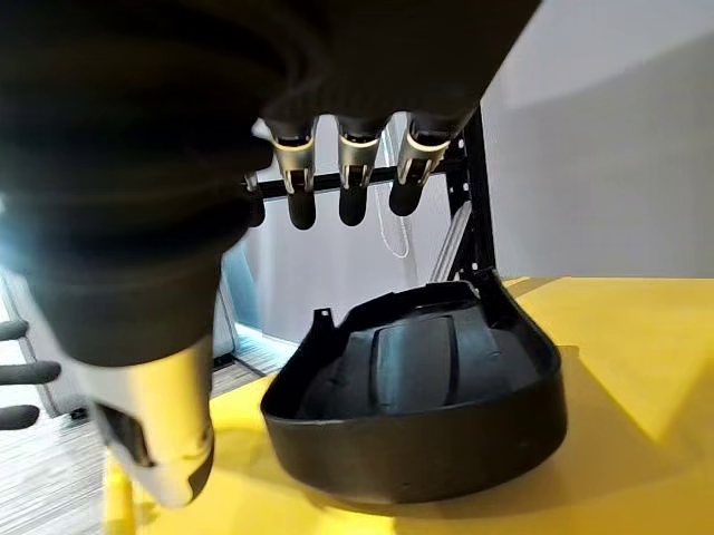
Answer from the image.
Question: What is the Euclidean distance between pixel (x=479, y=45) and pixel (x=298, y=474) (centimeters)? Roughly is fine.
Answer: The distance is about 19 centimeters.

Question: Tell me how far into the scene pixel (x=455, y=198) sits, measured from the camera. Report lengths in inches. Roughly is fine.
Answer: 24 inches from the camera.

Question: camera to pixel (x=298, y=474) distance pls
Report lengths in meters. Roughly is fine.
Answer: 0.18 meters.

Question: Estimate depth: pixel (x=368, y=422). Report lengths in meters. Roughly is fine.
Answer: 0.16 meters from the camera.

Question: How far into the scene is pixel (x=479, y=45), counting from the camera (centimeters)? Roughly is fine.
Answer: It's 8 centimeters away.

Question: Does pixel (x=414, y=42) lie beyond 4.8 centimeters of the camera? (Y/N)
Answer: Y

